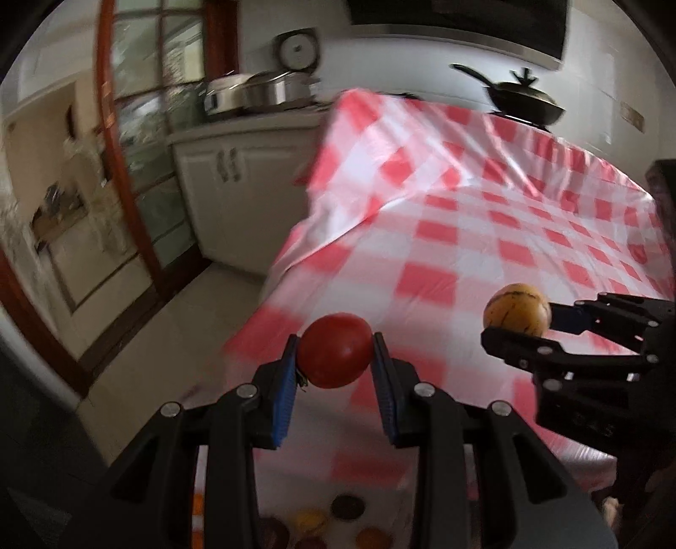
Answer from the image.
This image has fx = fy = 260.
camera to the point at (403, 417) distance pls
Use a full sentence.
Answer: The range from the camera to the point at (403, 417) is 0.065 m.
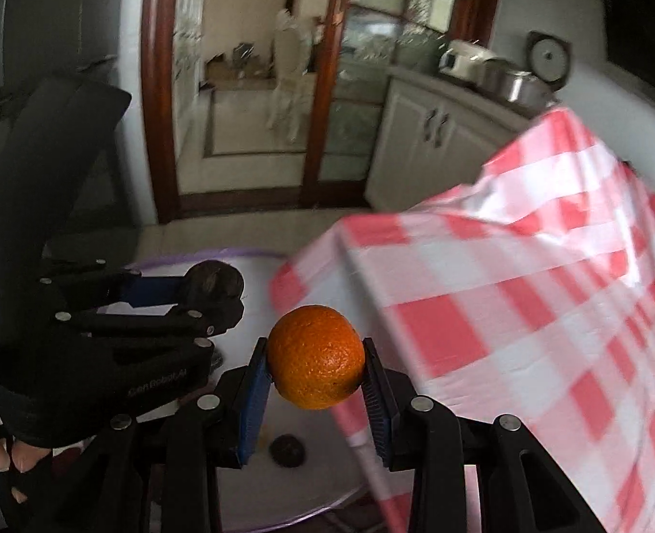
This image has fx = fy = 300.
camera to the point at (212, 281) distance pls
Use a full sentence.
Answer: The range from the camera to the point at (212, 281) is 0.168 m.
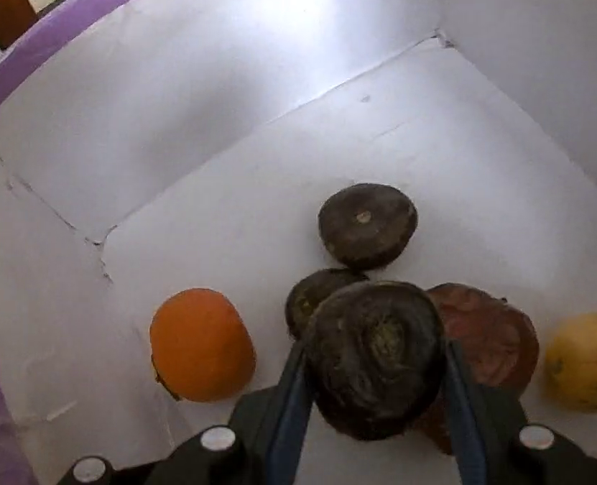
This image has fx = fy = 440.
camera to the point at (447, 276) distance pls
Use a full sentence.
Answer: The range from the camera to the point at (447, 276) is 0.189 m.
